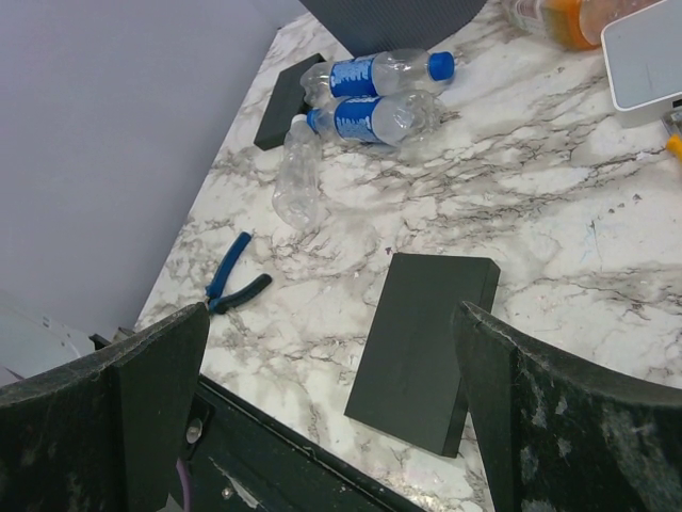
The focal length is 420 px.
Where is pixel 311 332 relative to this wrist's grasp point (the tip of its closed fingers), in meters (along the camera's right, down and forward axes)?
(-0.031, 0.063, 0.322)

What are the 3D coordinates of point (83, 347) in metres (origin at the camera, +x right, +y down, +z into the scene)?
(-0.300, 0.101, 0.475)

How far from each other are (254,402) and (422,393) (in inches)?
9.16

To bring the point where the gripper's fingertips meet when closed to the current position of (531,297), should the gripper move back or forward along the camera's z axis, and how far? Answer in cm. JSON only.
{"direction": "forward", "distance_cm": 18.4}

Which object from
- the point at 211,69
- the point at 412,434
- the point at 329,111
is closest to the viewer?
the point at 412,434

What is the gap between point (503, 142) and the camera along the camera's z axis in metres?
0.412

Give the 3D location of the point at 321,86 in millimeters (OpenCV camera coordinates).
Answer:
(-33, -247, 597)

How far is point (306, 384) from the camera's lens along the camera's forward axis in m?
0.444

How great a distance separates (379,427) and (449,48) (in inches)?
17.90

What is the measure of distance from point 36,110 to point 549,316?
799 millimetres

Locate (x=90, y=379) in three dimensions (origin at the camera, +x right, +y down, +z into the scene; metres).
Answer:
(-0.052, 0.025, 0.084)

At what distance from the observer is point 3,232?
65.7cm

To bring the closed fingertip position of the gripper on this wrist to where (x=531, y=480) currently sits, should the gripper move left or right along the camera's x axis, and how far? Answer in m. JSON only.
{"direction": "right", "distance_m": 0.046}

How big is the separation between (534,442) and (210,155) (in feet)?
2.961

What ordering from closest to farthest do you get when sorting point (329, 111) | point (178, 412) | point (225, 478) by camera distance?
point (178, 412), point (225, 478), point (329, 111)

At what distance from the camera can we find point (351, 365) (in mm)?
417

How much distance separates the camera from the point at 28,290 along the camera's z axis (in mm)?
687

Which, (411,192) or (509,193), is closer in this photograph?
(509,193)

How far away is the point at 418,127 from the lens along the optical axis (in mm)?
465

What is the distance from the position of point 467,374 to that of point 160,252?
31.99 inches

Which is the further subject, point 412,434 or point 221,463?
point 221,463

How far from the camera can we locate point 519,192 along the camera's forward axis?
37.7cm

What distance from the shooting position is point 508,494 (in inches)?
3.94

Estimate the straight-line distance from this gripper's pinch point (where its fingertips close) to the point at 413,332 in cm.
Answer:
22.5

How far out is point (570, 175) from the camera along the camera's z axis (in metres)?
0.353

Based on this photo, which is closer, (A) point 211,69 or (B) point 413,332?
(B) point 413,332

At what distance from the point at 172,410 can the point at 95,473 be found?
0.036 metres
